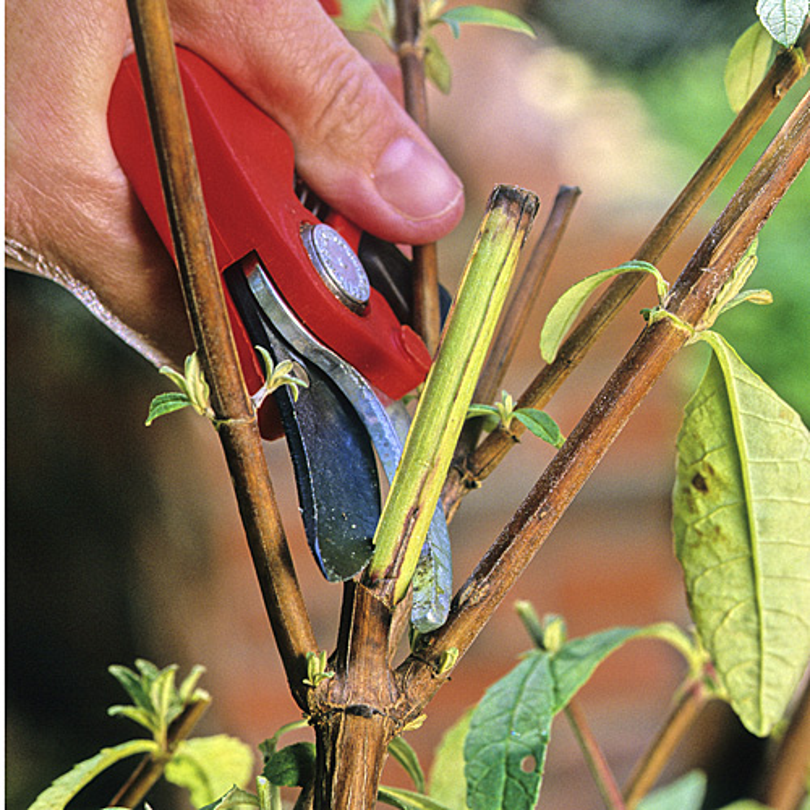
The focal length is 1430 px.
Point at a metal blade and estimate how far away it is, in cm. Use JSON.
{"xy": [381, 441], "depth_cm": 28.0}
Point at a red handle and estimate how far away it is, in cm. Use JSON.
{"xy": [258, 219], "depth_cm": 29.6}
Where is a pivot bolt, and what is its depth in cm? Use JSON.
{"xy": [337, 264], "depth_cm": 30.4}
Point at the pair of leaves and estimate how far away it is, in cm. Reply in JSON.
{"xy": [201, 389], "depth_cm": 24.4}
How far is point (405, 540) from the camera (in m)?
0.24
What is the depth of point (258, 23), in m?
0.33
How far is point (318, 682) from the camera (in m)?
0.25
